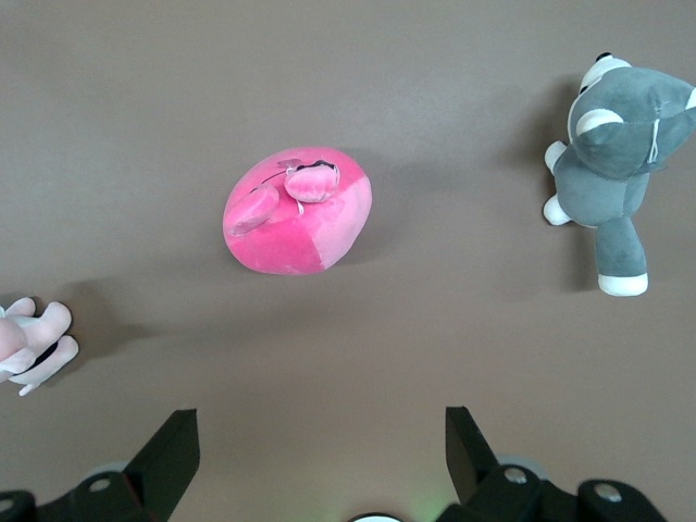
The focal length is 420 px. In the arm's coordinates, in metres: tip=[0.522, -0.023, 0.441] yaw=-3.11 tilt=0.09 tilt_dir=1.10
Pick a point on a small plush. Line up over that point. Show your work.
Small plush: at (632, 116)
Where the gripper would land: (353, 245)
Gap right in the picture ≈ 0.279 m
Gap up in the picture ≈ 0.146 m
Picture right, in the arm's axes = (cos(yaw), sin(yaw)) = (cos(-3.11), sin(-3.11)) = (-1.000, -0.032)
Picture up, in the arm's axes = (-sin(yaw), cos(yaw)) = (0.032, -1.000)
Move = gap right · picture right + gap up · picture up = 0.279 · (-1.000, -0.032) + 0.146 · (0.032, -1.000) = (-0.274, -0.155) m
Goal = tip + move = (0.522, -0.023) + (-0.274, -0.155) = (0.248, -0.178) m
Distance to move = √((-0.274)² + (-0.155)²) = 0.315 m
Already lined up (within 0.02 m)? 0.315 ≥ 0.02, so no
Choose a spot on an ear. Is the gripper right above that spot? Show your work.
Ear: at (257, 206)
Where the gripper would land: (353, 245)
Gap right in the picture ≈ -0.083 m
Gap up in the picture ≈ 0.068 m
Picture right, in the arm's axes = (cos(yaw), sin(yaw)) = (cos(-3.11), sin(-3.11)) = (-1.000, -0.032)
Picture up, in the arm's axes = (-sin(yaw), cos(yaw)) = (0.032, -1.000)
Move = gap right · picture right + gap up · picture up = -0.083 · (-1.000, -0.032) + 0.068 · (0.032, -1.000) = (0.085, -0.065) m
Goal = tip + move = (0.522, -0.023) + (0.085, -0.065) = (0.607, -0.088) m
Distance to move = √(0.085² + (-0.065)²) = 0.107 m
Lined up (within 0.02 m)? 0.107 ≥ 0.02, so no
